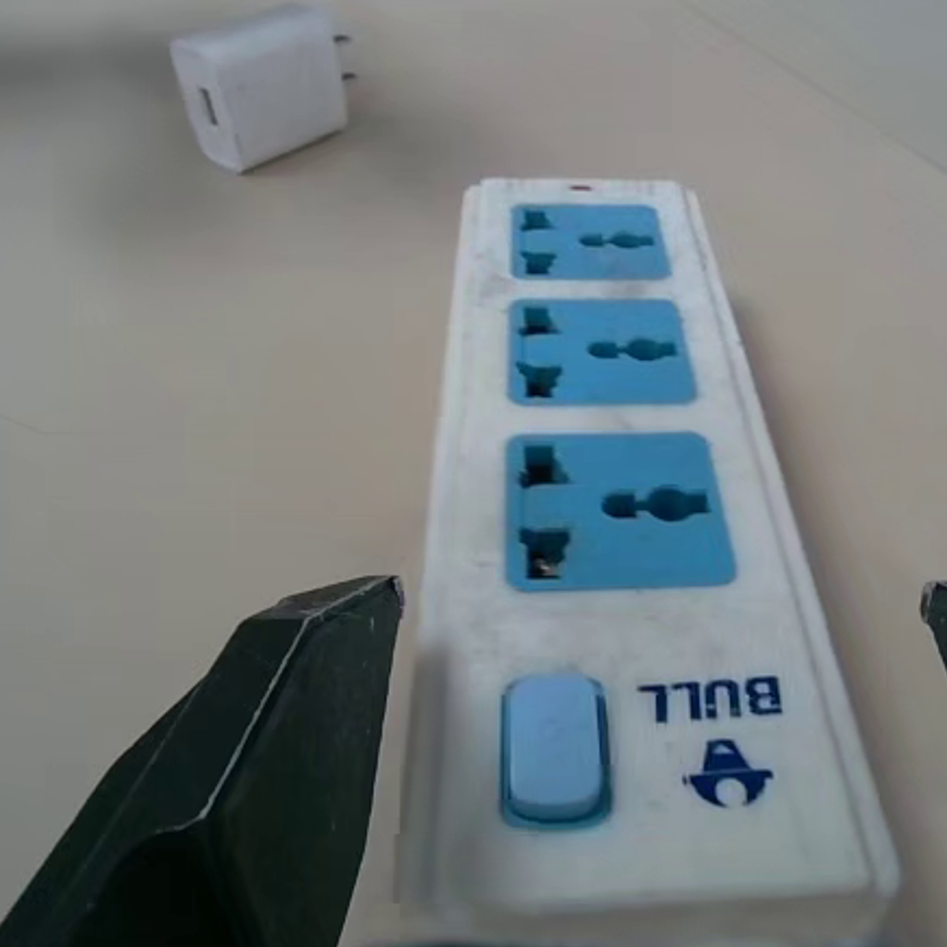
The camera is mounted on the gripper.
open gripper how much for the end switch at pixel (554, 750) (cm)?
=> 1.1 centimeters.
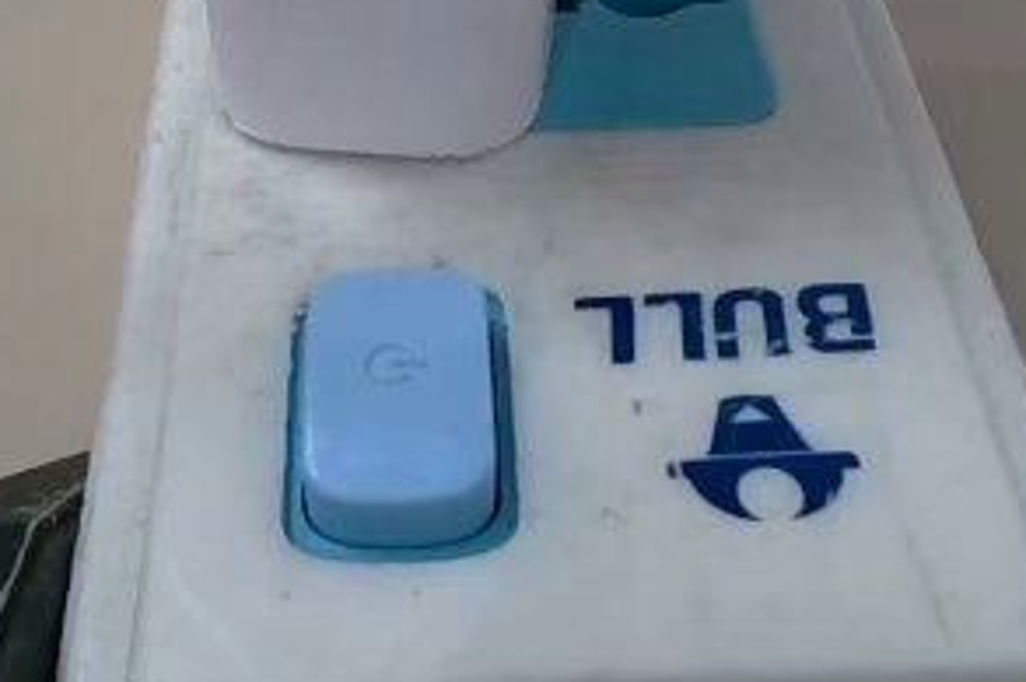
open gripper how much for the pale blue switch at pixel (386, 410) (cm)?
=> 1.2 centimeters.
